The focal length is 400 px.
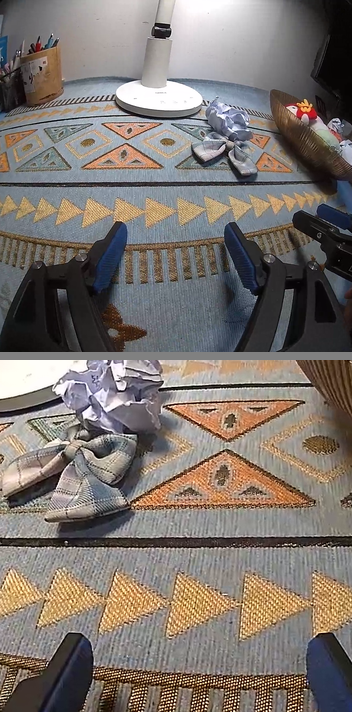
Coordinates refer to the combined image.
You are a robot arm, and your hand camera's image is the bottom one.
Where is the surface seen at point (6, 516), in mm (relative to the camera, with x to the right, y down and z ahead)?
(-90, -10, 197)

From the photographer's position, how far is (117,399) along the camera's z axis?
20.1 cm

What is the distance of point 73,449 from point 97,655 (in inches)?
4.18

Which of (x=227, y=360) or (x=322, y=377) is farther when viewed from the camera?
(x=227, y=360)

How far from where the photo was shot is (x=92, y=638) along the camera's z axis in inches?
5.68

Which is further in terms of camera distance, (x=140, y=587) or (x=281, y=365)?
(x=281, y=365)

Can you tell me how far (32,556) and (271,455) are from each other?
126 millimetres

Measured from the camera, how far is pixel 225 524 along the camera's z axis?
0.557 feet

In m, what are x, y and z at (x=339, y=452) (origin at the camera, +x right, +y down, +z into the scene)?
(0.084, -0.043, 0.188)

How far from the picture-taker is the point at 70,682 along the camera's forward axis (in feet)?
0.322

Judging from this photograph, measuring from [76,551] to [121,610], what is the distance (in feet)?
0.127

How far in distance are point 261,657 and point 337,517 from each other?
0.072 meters

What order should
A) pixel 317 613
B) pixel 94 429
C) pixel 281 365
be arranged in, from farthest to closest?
pixel 281 365 → pixel 94 429 → pixel 317 613

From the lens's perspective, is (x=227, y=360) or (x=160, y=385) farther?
(x=227, y=360)

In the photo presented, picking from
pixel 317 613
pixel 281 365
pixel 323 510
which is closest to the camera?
pixel 317 613

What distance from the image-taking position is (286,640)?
0.131 m

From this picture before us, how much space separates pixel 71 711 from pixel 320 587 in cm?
9.9

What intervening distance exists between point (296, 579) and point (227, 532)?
0.120 ft

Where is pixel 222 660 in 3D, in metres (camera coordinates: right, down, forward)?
(0.016, 0.043, 0.131)

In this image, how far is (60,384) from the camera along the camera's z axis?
0.202 metres

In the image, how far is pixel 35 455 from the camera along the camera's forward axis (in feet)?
0.668

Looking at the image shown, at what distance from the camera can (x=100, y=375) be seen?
21.4 cm

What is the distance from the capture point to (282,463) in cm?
18.9
